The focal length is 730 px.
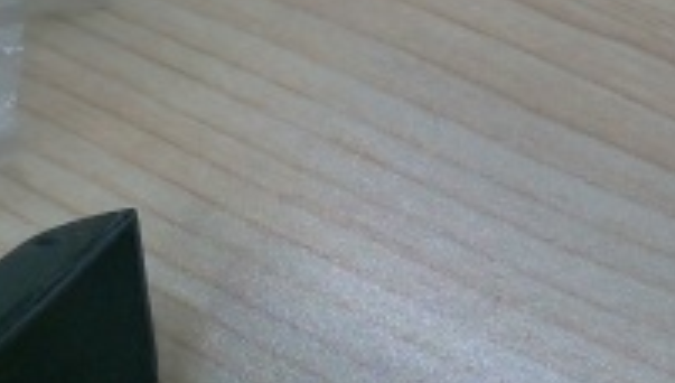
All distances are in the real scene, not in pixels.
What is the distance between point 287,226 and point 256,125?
0.059 feet

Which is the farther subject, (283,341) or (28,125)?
(28,125)

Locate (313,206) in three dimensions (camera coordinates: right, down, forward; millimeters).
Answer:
(-3, 2, 109)

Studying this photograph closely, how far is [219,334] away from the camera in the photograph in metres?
0.10

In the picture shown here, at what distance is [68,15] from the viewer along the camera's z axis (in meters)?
0.13

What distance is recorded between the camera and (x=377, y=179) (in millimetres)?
110

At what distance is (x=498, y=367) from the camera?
9.6 cm

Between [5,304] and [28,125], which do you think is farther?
[28,125]

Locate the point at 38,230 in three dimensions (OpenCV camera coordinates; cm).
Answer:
(-4.3, 0.6, 11.3)

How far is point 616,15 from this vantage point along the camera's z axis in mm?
117

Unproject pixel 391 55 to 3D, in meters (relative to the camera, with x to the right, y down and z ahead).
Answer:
(0.009, -0.022, 0.119)

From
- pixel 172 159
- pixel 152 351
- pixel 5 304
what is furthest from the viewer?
pixel 172 159

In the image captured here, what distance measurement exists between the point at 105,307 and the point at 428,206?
0.05 m

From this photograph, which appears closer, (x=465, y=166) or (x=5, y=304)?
(x=5, y=304)

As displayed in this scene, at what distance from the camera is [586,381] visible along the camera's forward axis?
0.306 feet

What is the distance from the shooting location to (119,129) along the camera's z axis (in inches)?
4.70

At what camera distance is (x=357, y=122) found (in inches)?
4.51

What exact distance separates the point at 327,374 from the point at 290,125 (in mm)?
39

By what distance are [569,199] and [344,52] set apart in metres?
0.04

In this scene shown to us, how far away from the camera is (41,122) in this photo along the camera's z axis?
12.2 centimetres

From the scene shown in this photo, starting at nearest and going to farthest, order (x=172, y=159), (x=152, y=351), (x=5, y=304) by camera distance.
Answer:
(x=5, y=304)
(x=152, y=351)
(x=172, y=159)

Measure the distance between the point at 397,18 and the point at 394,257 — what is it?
0.138 feet
